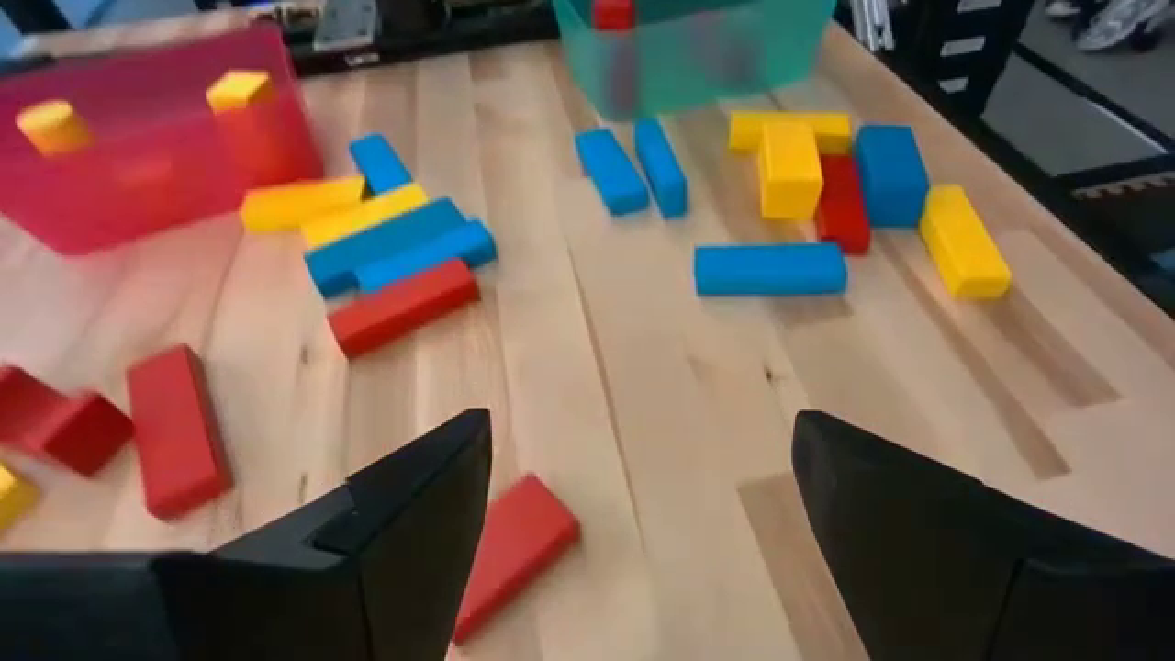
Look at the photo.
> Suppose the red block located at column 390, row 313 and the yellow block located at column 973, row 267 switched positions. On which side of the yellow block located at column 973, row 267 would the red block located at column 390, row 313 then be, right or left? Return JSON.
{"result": "right"}
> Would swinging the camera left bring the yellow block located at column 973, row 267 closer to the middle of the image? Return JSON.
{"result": "no"}
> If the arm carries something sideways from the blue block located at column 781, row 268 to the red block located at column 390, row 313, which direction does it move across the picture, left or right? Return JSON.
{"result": "left"}
